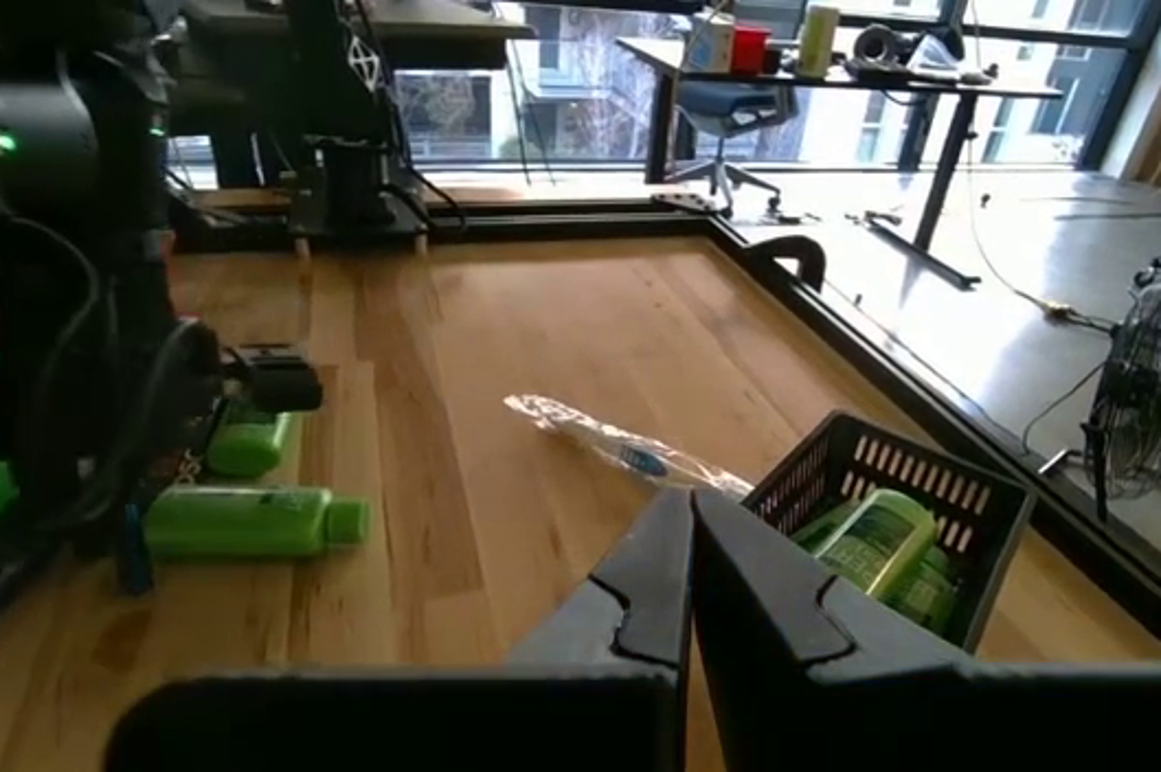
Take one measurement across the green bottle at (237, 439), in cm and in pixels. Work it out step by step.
Actual size ≈ 3.9 cm
Edge pixels: (213, 434), (281, 450)
Apparent size = √((281 - 213)² + (450 - 434)²) = 70 px
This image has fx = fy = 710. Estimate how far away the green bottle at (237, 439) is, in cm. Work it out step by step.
Depth = focal length · actual size / apparent size = 710 · 3.9 / 70 = 39.6 cm
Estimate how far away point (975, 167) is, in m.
4.46
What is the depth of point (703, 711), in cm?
29.7
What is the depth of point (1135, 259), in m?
3.48
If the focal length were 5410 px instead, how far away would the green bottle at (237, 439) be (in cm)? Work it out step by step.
Depth = focal length · actual size / apparent size = 5410 · 3.9 / 70 = 301.4 cm
